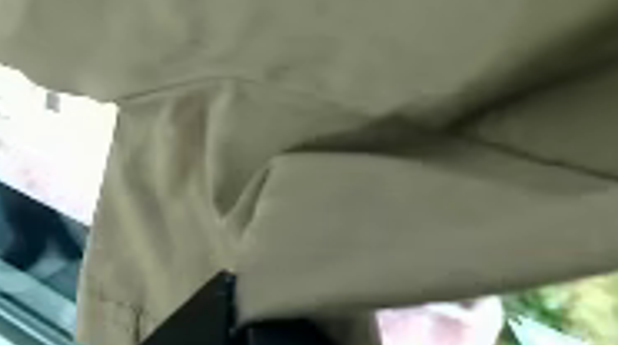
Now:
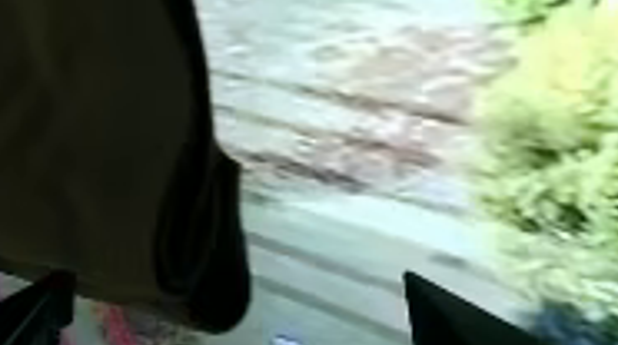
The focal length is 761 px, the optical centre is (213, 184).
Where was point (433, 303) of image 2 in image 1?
on the gripper
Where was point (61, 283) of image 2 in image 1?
on the gripper
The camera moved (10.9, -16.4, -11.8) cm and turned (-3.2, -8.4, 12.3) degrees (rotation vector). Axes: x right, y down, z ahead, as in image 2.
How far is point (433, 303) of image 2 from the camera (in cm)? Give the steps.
Match in image 1: it moves with the camera, so can't triangulate
Estimated depth ~ 14.7 cm
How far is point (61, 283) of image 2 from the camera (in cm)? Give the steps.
Match in image 1: it moves with the camera, so can't triangulate
Estimated depth ~ 16.2 cm
